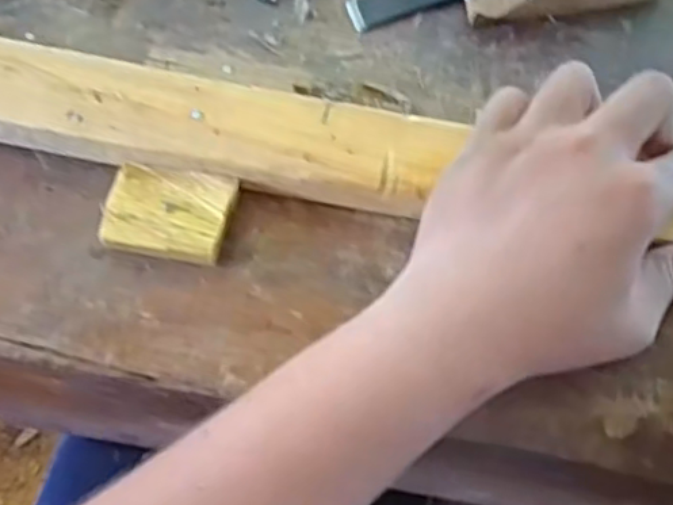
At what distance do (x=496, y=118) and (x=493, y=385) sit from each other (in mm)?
110

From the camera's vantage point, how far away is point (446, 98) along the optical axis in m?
0.362

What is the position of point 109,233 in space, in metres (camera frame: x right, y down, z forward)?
(-0.091, -0.008, 0.333)

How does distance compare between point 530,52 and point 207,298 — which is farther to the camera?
point 530,52

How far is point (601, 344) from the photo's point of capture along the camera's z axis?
281 millimetres

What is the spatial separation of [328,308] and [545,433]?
0.103m

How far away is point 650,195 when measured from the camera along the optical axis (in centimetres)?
26.8

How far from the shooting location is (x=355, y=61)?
37.4 centimetres

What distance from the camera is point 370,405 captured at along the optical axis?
10.31 inches

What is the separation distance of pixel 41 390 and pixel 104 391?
34 mm

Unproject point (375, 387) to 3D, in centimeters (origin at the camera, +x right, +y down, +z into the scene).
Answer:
(1.4, 4.6, 26.2)

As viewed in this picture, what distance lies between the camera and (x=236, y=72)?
1.181ft

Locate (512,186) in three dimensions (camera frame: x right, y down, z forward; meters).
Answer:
(0.067, -0.025, 0.287)

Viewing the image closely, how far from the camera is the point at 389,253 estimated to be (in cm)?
33.8

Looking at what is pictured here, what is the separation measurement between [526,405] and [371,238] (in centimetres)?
9.6

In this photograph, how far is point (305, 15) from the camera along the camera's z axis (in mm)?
384

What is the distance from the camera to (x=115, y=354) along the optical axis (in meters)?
0.328

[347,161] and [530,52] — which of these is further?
[530,52]

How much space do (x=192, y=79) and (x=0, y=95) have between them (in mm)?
78

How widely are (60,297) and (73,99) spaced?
8.4cm
